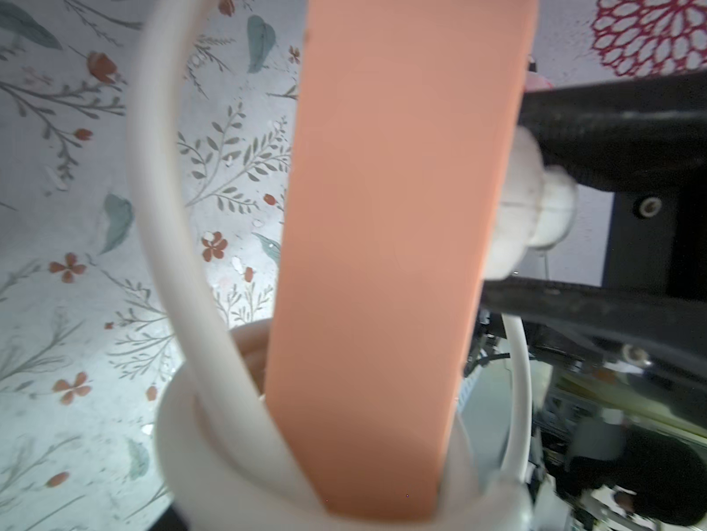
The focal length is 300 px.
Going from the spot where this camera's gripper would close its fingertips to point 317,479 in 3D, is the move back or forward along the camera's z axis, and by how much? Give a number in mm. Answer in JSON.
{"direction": "back", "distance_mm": 42}

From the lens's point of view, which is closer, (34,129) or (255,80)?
(34,129)

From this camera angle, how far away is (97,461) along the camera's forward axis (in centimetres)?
13.6

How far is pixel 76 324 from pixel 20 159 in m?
0.067

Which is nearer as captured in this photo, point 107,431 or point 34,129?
point 34,129

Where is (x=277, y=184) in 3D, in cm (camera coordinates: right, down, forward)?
(-4.9, -4.7, 18.1)

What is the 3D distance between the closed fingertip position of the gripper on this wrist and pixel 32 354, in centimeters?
13.0

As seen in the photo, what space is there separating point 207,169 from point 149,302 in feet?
0.232

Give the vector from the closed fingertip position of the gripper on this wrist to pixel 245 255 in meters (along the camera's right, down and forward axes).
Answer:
(-0.058, -0.056, 0.078)

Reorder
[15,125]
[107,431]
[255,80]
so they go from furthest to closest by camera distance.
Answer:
[255,80]
[107,431]
[15,125]

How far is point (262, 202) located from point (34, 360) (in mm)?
124

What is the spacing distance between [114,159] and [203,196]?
40 mm

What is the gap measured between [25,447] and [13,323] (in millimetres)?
52

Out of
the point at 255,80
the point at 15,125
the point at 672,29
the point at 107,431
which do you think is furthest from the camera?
the point at 672,29

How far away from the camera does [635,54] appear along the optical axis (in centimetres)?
44.9

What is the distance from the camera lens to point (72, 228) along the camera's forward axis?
11.8cm

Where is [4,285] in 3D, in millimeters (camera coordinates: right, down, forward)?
(-139, 7, 106)

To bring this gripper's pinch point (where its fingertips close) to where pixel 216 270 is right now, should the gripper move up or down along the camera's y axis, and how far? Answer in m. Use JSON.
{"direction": "up", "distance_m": 0.047}

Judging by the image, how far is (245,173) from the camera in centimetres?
16.7

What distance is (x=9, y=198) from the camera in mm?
104

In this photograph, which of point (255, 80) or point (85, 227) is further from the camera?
point (255, 80)

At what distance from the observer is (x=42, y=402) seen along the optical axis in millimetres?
119

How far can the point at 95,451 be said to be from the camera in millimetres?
134

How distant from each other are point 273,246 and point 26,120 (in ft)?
0.389

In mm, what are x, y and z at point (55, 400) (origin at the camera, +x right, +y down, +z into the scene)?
(-133, 56, 122)

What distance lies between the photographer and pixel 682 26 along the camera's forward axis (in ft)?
1.356

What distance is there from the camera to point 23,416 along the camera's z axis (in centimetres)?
11.5
